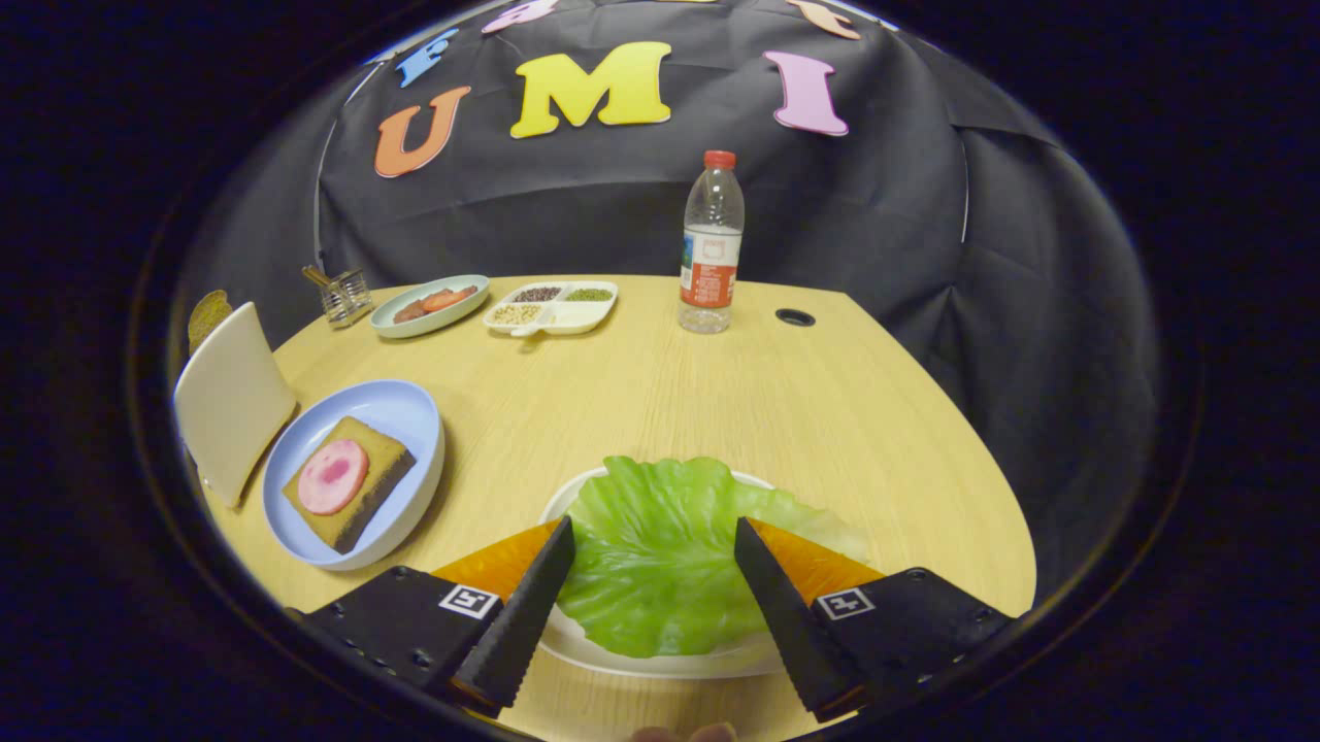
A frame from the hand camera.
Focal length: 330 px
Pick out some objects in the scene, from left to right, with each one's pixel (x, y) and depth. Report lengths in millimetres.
white divided tray: [553, 315], 382 mm
clear plastic bottle: [714, 221], 291 mm

